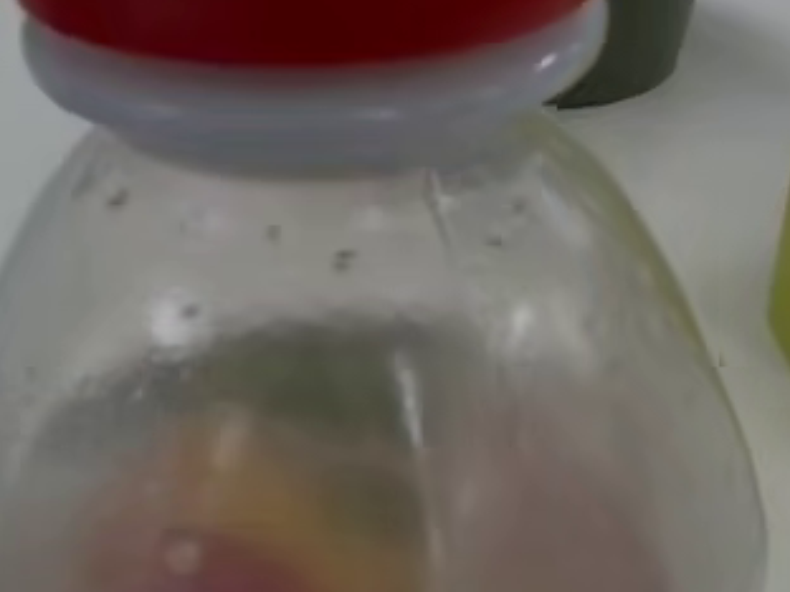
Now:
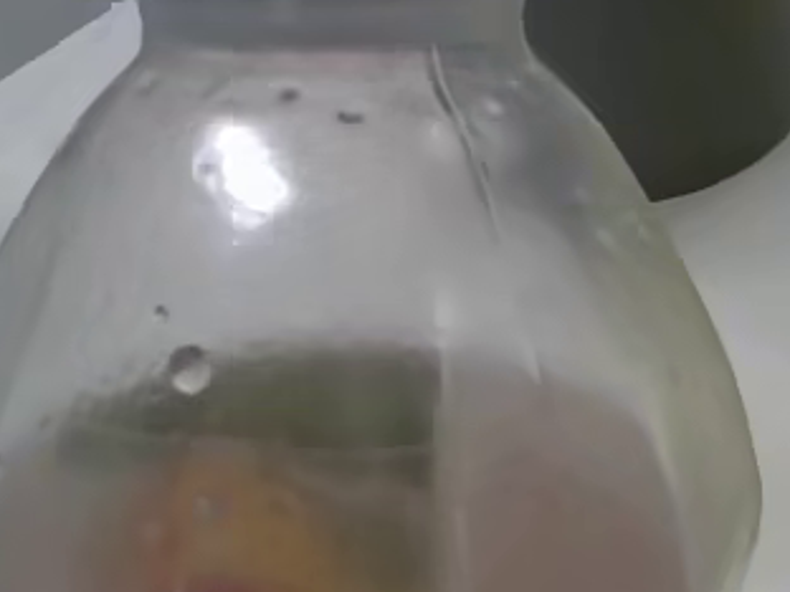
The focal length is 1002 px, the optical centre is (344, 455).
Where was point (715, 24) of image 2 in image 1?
out of view
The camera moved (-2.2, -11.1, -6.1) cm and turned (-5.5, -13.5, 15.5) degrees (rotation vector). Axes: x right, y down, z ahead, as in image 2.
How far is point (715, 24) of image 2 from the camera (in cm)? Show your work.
In image 1: out of view, so can't triangulate
Depth ≈ 41.8 cm
